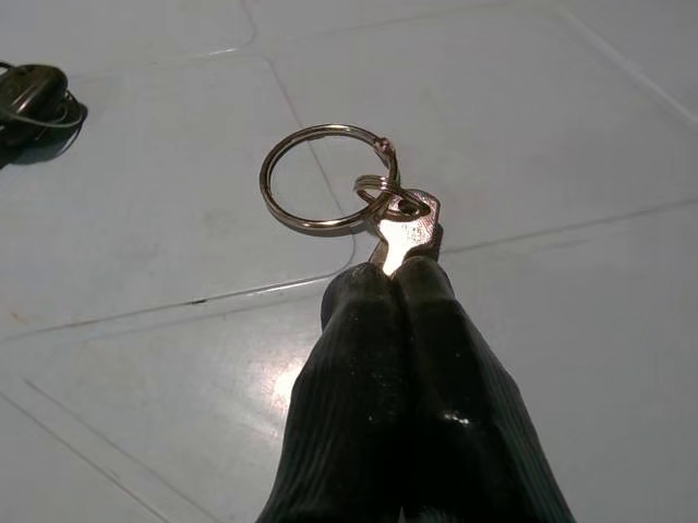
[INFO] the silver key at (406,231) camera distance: 0.13 m.
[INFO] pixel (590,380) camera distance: 0.10 m.
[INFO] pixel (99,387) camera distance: 0.11 m.
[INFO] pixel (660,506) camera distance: 0.09 m.
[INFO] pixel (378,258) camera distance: 0.12 m.
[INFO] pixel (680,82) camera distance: 0.16 m.
